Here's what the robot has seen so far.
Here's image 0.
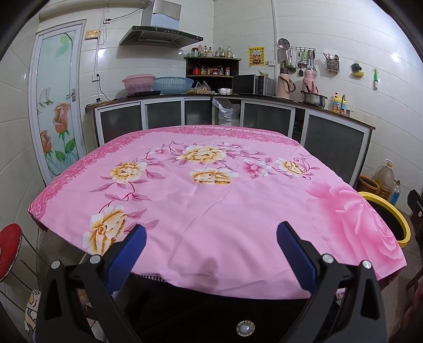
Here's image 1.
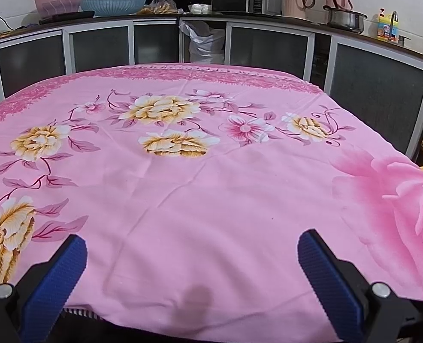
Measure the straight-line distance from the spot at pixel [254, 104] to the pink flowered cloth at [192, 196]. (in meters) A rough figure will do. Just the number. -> 0.3
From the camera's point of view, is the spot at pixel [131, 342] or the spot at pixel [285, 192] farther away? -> spot at pixel [285, 192]
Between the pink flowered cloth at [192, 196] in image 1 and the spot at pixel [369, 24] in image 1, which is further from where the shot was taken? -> spot at pixel [369, 24] in image 1
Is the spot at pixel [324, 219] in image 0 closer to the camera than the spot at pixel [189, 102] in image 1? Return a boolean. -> true
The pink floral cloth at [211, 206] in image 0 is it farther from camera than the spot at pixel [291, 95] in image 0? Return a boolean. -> false
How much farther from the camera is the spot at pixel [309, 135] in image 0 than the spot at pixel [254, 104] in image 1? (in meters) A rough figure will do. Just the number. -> 0.7
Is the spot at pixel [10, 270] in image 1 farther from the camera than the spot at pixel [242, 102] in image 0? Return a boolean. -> false
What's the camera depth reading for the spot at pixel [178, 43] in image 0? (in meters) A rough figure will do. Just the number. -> 1.6
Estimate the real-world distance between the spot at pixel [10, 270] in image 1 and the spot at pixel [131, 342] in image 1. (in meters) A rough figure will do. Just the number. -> 0.1
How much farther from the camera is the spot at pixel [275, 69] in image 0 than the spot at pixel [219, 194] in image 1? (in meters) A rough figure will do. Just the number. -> 1.4
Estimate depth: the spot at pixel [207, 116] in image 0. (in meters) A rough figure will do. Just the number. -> 2.0
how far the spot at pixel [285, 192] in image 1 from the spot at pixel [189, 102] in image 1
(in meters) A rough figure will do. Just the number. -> 0.3
